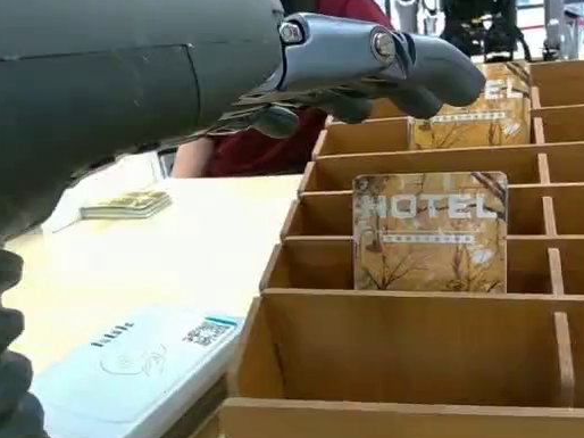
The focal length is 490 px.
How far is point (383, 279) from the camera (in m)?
0.177
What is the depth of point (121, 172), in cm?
59.0
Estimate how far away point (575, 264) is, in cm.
15.9
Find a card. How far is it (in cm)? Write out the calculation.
Position in the image: (427, 216)
Endpoints: (353, 232), (506, 232)
Size in the image = 506 − 353 = 153 px
Actual size ≈ 5.3 cm
Depth = focal length × actual size ÷ size in the image = 490 × 5.3 ÷ 153 = 17.0 cm
